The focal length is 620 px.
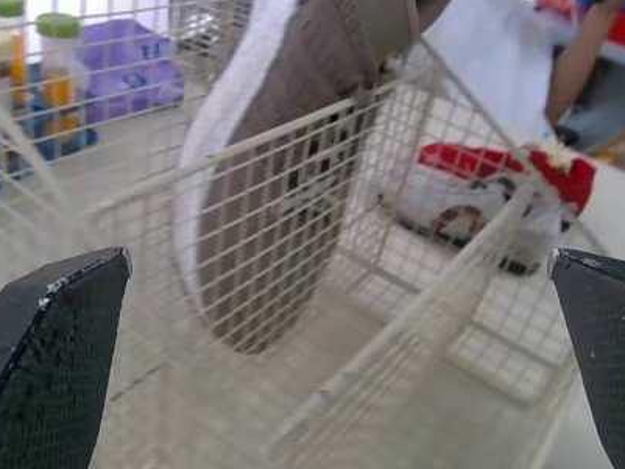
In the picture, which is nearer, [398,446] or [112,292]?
[112,292]

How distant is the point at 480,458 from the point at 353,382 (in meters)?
0.214

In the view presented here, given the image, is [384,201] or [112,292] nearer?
[112,292]

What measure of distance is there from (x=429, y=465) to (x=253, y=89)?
9.00 inches

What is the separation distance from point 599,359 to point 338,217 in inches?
9.53

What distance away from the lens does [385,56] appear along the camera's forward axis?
273 millimetres

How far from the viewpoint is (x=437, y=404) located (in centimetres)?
38.7

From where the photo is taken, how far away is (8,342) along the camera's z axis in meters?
0.064

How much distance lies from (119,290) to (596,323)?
2.82 inches

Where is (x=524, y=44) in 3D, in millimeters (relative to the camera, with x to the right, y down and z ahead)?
(416, -374, 1212)

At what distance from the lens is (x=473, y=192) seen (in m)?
0.510

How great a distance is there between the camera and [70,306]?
0.076 metres

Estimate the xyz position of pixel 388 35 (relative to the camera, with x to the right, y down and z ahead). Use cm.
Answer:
(3.3, -8.5, 26.2)

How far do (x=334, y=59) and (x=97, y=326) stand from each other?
20.1 cm

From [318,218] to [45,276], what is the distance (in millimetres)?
240

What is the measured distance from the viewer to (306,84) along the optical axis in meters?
0.269

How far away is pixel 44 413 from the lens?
0.221 ft

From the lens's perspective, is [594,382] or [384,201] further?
[384,201]

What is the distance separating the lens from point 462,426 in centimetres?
37.9

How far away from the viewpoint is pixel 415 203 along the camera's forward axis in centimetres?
52.5

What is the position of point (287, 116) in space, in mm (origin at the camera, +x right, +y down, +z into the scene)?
(-11, -54, 277)
